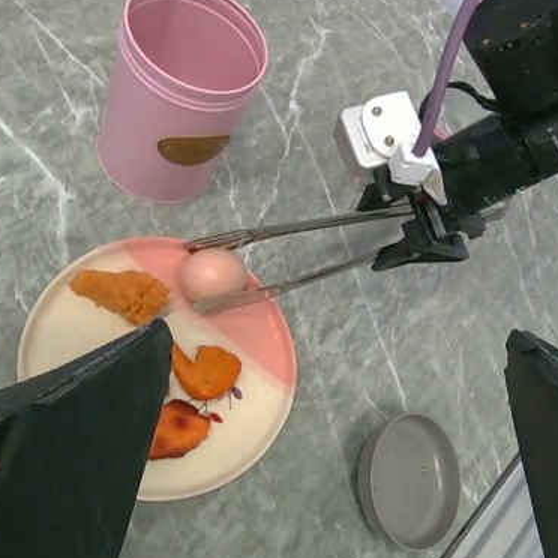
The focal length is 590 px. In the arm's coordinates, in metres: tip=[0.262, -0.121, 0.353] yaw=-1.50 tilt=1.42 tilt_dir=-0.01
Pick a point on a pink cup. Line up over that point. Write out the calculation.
Pink cup: pixel (192, 53)
Spot straight below the gripper: (139, 505)
Gap right in the image ≈ -0.037 m (measured in the arm's xy plane; from this camera angle, the point appears right of the landing spot)
Gap up in the image ≈ 0.343 m
Image right, in the arm's axes = (cos(yaw), sin(yaw)) = (cos(-1.50), sin(-1.50)) = (0.071, -0.997)
Image up, in the arm's axes = (-sin(yaw), cos(yaw)) = (0.997, 0.071)
Move = gap right · image right + gap up · image up = -0.037 · (0.071, -0.997) + 0.343 · (0.997, 0.071) = (0.339, 0.061) m
New position = tip + move = (0.262, -0.121) + (0.339, 0.061) = (0.601, -0.060) m
Length of the move = √(0.339² + 0.061²) = 0.344 m
Already lined up (within 0.02 m)? 0.344 ≥ 0.02, so no
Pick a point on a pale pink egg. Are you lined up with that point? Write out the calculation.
Pale pink egg: pixel (213, 273)
Spot straight below the gripper: (139, 505)
Gap right in the image ≈ 0.020 m
Gap up in the image ≈ 0.175 m
Image right, in the arm's axes = (cos(yaw), sin(yaw)) = (cos(-1.50), sin(-1.50)) = (0.071, -0.997)
Image up, in the arm's axes = (-sin(yaw), cos(yaw)) = (0.997, 0.071)
Move = gap right · image right + gap up · image up = 0.020 · (0.071, -0.997) + 0.175 · (0.997, 0.071) = (0.176, -0.008) m
New position = tip + move = (0.262, -0.121) + (0.176, -0.008) = (0.438, -0.129) m
Length of the move = √(0.176² + (-0.008)²) = 0.176 m
Lined up (within 0.02 m)? 0.176 ≥ 0.02, so no
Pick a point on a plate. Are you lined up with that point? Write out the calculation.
Plate: pixel (66, 326)
Spot straight below the gripper: (139, 505)
Gap right in the image ≈ -0.076 m
Gap up in the image ≈ 0.118 m
Image right, in the arm's axes = (cos(yaw), sin(yaw)) = (cos(-1.50), sin(-1.50)) = (0.071, -0.997)
Image up, in the arm's axes = (-sin(yaw), cos(yaw)) = (0.997, 0.071)
Move = gap right · image right + gap up · image up = -0.076 · (0.071, -0.997) + 0.118 · (0.997, 0.071) = (0.112, 0.084) m
New position = tip + move = (0.262, -0.121) + (0.112, 0.084) = (0.374, -0.037) m
Length of the move = √(0.112² + 0.084²) = 0.140 m
Lined up (within 0.02 m)? 0.140 ≥ 0.02, so no
